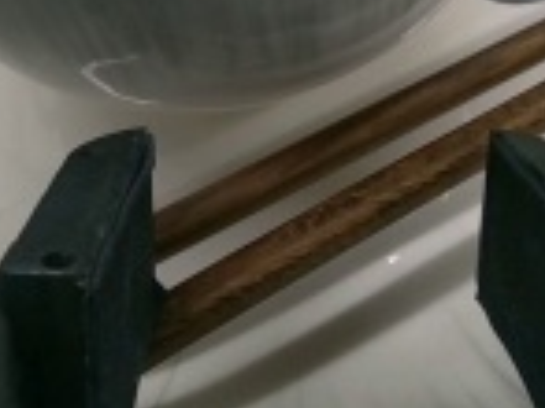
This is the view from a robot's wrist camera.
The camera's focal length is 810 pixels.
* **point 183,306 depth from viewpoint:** 3.7 in
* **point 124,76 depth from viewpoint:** 4.3 in
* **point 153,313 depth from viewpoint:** 3.6 in
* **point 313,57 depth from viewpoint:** 4.3 in
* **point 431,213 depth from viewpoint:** 5.7 in
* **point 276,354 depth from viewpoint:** 5.3 in
